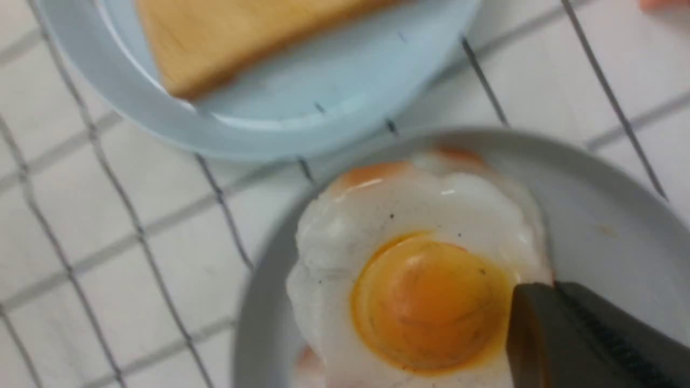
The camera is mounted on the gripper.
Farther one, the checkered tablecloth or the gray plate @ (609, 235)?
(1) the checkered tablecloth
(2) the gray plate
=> (1) the checkered tablecloth
